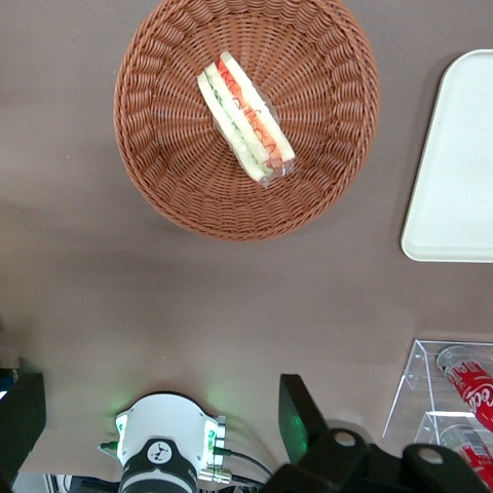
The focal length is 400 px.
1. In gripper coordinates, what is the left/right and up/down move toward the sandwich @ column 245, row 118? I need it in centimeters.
In the gripper frame, pointing the fingers straight at the sandwich @ column 245, row 118 calls for a shift of 6.6 cm to the right and 14.6 cm up.
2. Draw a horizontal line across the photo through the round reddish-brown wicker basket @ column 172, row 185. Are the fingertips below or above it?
In the photo, the fingertips are below the round reddish-brown wicker basket @ column 172, row 185.
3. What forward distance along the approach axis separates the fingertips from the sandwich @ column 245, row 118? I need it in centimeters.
27.3 cm from the fingertips.
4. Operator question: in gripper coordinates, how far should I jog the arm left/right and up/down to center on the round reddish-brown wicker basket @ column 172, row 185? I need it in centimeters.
Move the gripper 1.5 cm to the left and 7.8 cm up.
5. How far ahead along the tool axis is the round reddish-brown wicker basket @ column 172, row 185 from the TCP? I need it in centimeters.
36.8 cm more.
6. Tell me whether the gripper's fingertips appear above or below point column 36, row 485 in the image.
The gripper's fingertips appear above point column 36, row 485 in the image.
